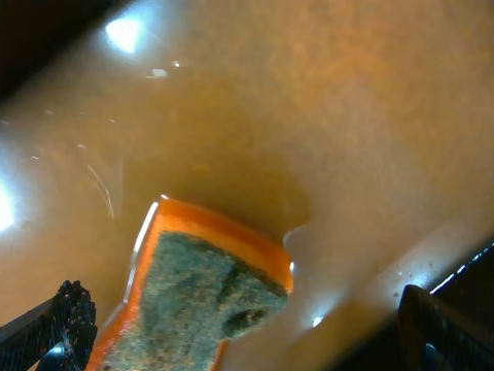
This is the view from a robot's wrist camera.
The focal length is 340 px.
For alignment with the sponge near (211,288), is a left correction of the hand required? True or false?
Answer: true
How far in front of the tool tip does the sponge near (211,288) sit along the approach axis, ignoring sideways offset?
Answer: 1.3 cm
